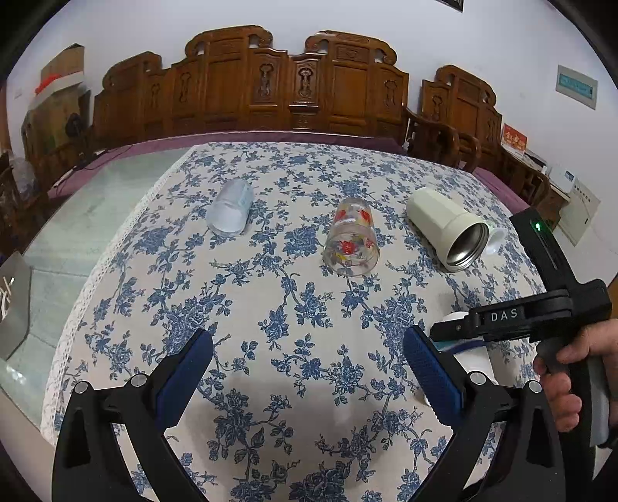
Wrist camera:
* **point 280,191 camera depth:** 16.7 inches
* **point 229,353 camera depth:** 8.2 inches
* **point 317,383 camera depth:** 7.7 inches
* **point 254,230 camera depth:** 13.4 inches
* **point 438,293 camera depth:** 11.2 inches
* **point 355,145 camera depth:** 40.3 inches
